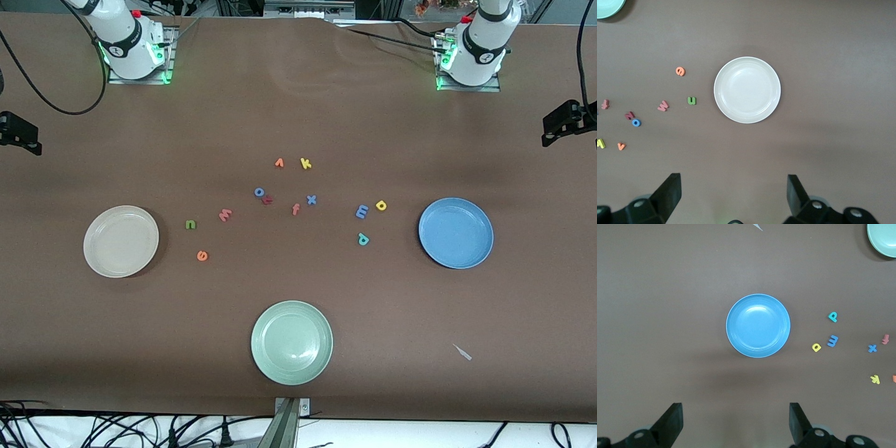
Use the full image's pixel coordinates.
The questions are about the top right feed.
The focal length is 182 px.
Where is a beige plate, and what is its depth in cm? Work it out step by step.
Location: (747, 90)
Edges: (713, 90), (781, 90)
Size in the image = 781 - 713 = 68 px
Actual size ~ 20.0 cm
Distance from the camera = focal length * actual size / size in the image = 182 * 20.0 / 68 = 53.5 cm
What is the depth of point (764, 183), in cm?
62.4
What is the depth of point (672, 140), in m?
0.61
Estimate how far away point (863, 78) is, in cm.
54.0
